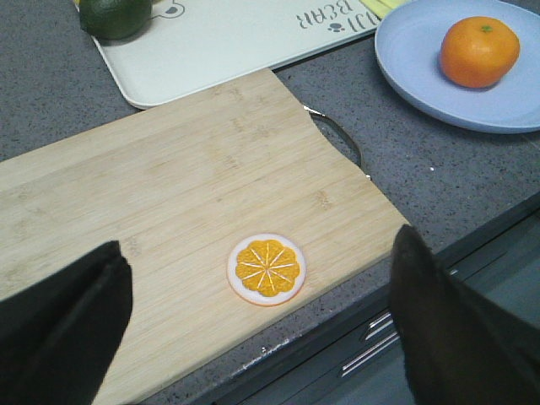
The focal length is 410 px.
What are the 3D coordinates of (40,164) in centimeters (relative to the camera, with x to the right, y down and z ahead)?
(-20.1, -1.7, 36.5)

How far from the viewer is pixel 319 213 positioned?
0.338m

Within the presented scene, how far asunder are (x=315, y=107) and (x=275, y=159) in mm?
97

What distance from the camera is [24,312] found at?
70 millimetres

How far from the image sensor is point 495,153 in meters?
0.398

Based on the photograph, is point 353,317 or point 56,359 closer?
point 56,359

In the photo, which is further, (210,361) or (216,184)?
(216,184)

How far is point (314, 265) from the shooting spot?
0.310 metres

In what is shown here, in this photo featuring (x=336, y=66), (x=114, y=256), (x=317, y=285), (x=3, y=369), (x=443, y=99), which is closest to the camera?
(x=3, y=369)

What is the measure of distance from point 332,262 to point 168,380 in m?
0.137

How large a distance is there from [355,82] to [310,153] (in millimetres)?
133

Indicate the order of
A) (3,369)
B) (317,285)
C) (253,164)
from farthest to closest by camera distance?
(253,164)
(317,285)
(3,369)

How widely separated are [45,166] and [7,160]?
0.036 meters

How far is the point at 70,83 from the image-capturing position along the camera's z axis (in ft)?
1.482

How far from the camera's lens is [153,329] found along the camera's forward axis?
281mm

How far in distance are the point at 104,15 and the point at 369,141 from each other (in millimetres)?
315

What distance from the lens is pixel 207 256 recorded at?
0.314 m

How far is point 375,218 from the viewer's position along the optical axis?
1.100 feet

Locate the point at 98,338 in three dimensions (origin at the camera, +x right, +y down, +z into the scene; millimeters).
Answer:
(-37, 33, 89)

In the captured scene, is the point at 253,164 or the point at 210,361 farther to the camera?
the point at 253,164

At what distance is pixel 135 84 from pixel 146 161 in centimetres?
12.3

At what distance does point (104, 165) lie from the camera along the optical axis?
0.364 meters

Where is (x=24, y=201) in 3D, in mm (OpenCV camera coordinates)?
(-201, 14, 341)
